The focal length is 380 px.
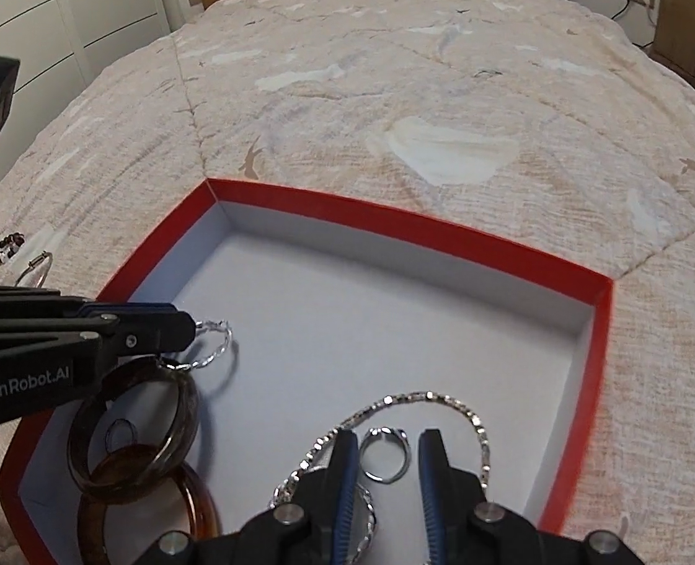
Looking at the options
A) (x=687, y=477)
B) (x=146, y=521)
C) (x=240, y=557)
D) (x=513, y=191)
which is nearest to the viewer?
(x=240, y=557)

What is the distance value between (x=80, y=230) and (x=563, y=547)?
36.3 cm

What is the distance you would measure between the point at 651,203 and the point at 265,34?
31.59 inches

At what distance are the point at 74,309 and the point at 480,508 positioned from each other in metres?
0.174

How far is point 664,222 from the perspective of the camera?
17.3 centimetres

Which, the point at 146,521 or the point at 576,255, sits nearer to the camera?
the point at 146,521

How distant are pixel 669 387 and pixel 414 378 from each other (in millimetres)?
110

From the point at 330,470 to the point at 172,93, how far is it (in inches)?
23.35

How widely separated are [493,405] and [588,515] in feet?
0.182

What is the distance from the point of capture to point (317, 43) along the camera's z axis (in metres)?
0.546

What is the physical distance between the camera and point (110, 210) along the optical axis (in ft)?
0.900

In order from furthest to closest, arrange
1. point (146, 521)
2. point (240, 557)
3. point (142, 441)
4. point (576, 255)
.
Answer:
point (576, 255)
point (142, 441)
point (146, 521)
point (240, 557)

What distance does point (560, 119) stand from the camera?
0.882 ft

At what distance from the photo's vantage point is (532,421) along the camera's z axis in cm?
12.2

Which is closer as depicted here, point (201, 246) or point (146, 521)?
point (146, 521)

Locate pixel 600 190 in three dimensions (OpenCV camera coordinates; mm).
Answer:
(153, -64, 195)

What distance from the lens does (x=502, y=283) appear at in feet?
0.462

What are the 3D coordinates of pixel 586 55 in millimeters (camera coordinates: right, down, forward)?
(355, -382, 439)

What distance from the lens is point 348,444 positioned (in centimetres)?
10.6

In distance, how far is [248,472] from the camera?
12.9 cm

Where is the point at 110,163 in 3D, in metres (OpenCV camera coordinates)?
(-0.265, -0.142, 0.352)

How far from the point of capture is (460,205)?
0.199 metres
